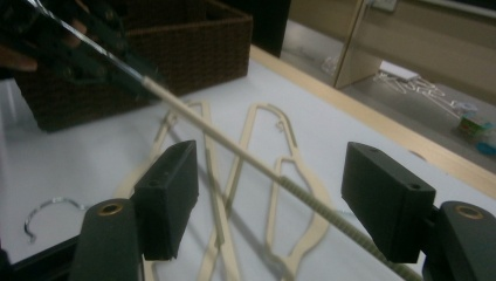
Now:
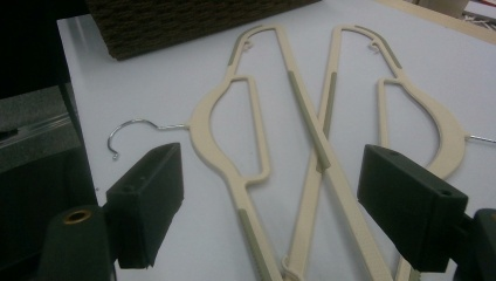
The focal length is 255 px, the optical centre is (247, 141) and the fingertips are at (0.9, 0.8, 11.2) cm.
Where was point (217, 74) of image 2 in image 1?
[142, 150]
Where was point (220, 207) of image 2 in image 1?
out of view
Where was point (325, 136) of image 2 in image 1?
[226, 215]
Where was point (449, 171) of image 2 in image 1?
[314, 243]
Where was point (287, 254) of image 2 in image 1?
out of view
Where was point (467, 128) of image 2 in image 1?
[336, 202]
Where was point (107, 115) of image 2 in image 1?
[27, 194]
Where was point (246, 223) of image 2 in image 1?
out of view
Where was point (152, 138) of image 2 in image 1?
[72, 218]
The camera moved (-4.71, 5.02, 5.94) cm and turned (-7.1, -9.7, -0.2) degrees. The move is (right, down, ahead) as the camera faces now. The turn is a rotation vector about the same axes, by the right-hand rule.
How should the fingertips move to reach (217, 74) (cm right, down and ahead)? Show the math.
Match in image 1: (142, 150)
Lens distortion: small
Corrected for the turn = (142, 150) rotated by (7.1, 9.7, 0.2) degrees = (189, 118)
Parallax in y = 118 - 74 = 44 px
Pixels from centre = 118 - 141 = -23 px
Depth = (focal length × move down - pixels from centre × move ahead) / parallax = (255 × 5.02 - (-23) × 5.94) / 44 = (1280.1 - (-136.62)) / 44 = 1416.72 / 44 = 32.2 cm
Right of the camera = (x - centre x) × depth / focal length = (217 - 247) × 32.2 / 255 = -3.8 cm
Down from the camera = (y - centre y) × depth / focal length = (74 - 141) × 32.2 / 255 = -8.5 cm
From the fingertips = (right, down, depth) - fingertips = (-3.8, -8.5, 32.2) - (0.9, 0.8, 11.2) = (-4.7, -9.3, 21.0) cm
Between the fingers? no
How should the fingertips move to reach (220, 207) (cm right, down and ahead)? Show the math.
Match in image 1: out of view, so can't triangulate
Estimated depth ≈ 19.7 cm
Right of the camera = (x - centre x) × depth / focal length = (220 - 247) × 19.7 / 255 = -2.1 cm
Down from the camera = (y - centre y) × depth / focal length = (207 - 141) × 19.7 / 255 = 5.1 cm
From the fingertips = (right, down, depth) - fingertips = (-2.1, 5.1, 19.7) - (0.9, 0.8, 11.2) = (-3.0, 4.3, 8.5) cm
Between the fingers? no
